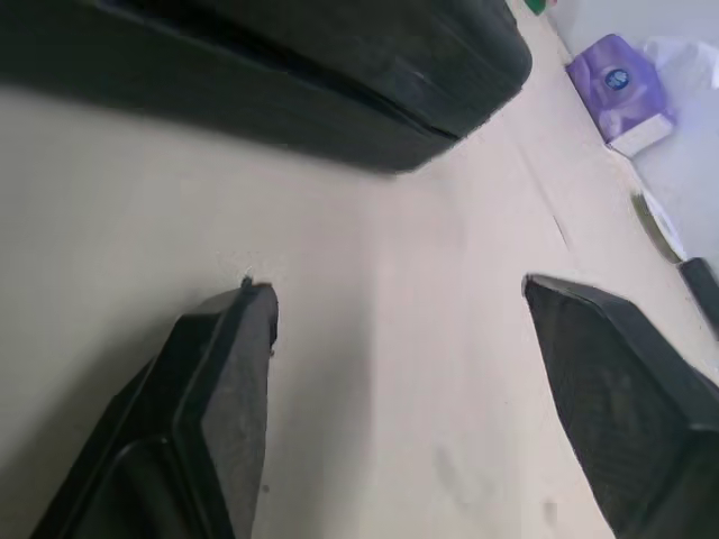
Estimate depth: the spot at pixel column 335, row 249. Answer in inches. Just the number. Answer: 5.1
depth of the spot at pixel column 649, row 233
Answer in inches. Just the number. Answer: 18.6
Please tell me the depth of the spot at pixel column 198, row 286 as seen from the camera. Answer in inches. Just the number. Answer: 3.7
What's the range from the camera to the spot at pixel column 676, row 113, in inches? Just the number. Answer: 21.7
Is it more than 3 in from the camera to the spot at pixel column 398, row 171? Reply YES or NO. Answer: YES.
How far off is the spot at pixel column 257, row 43 from whoever took this picture, in inches? Just the number. Answer: 3.4
how far the spot at pixel column 649, row 233 from the spot at pixel column 335, row 249
Answer in inches. Just the number. Answer: 18.6
Say the depth of the spot at pixel column 322, row 459. Answer in inches. Just the number. Answer: 3.8
